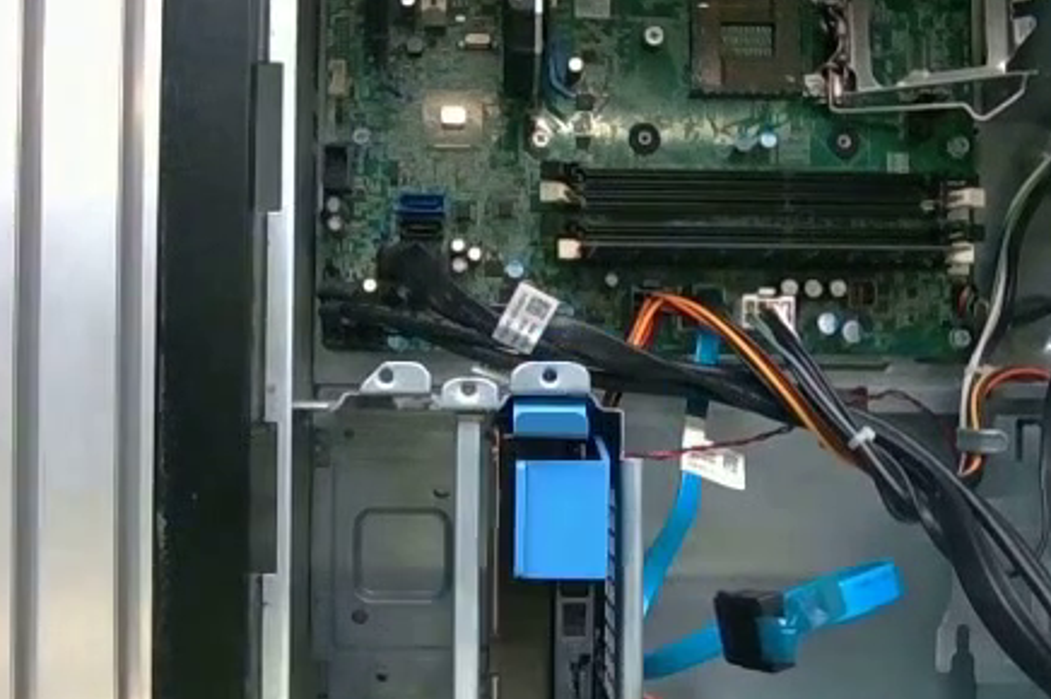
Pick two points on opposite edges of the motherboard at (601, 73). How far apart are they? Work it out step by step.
True span ~ 22.4 cm
Edge pixels: (321, 68), (945, 80)
Span in pixels = sqrt((945 - 321)**2 + (80 - 68)**2) = 624 px
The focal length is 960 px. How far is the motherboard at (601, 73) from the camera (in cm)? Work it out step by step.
Depth = focal length * true span / span in pixels = 960 * 22.4 / 624 = 34.5 cm
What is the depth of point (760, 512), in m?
0.37
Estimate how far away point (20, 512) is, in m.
0.37
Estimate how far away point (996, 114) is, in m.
0.36
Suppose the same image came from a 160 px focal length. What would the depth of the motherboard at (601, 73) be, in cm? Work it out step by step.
Depth = focal length * true span / span in pixels = 160 * 22.4 / 624 = 5.7 cm
